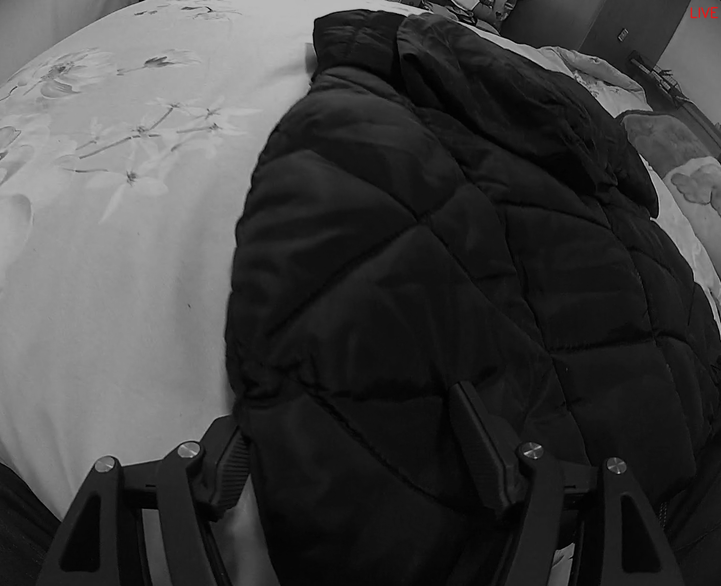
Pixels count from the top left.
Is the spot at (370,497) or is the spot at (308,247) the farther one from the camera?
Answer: spot at (308,247)
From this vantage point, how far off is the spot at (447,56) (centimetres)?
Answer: 20.5
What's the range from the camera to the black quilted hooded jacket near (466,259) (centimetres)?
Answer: 12.6
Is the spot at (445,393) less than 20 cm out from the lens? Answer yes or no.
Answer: Yes.
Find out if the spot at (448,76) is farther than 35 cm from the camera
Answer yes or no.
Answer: No.
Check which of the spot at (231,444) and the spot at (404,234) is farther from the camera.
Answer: spot at (404,234)
